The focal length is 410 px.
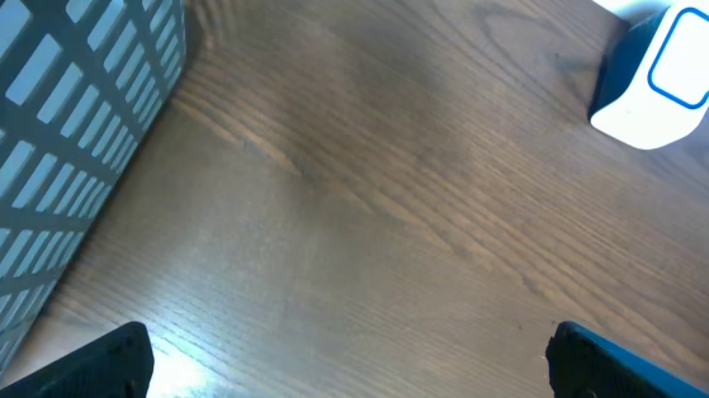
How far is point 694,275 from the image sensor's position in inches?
18.21

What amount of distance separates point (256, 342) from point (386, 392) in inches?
4.85

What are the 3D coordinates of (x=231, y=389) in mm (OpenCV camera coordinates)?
(-102, 158, 336)

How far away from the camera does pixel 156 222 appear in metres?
0.342

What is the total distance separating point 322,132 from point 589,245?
303 mm

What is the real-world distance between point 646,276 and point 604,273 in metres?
0.054

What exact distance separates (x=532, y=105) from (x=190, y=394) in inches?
16.96

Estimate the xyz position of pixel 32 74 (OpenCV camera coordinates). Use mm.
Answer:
(-113, -44, 141)

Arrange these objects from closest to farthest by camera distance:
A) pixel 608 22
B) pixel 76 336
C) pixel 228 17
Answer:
pixel 76 336 → pixel 228 17 → pixel 608 22

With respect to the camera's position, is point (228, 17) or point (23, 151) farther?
point (228, 17)

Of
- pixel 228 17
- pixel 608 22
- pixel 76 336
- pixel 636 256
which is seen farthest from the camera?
pixel 608 22

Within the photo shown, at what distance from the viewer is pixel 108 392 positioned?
0.083 metres

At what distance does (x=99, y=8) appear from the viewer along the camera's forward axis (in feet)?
0.539

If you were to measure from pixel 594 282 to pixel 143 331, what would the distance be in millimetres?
453

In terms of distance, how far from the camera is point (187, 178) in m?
0.353

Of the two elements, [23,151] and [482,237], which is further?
[482,237]

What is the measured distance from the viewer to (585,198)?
0.444 meters

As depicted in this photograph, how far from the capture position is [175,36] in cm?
27.4

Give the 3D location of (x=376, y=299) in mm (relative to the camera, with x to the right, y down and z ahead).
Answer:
(19, 92, 375)

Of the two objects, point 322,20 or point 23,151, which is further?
point 322,20

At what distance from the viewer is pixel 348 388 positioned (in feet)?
1.174

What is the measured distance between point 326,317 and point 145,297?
15.2 cm

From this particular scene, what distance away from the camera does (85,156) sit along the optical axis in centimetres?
21.7
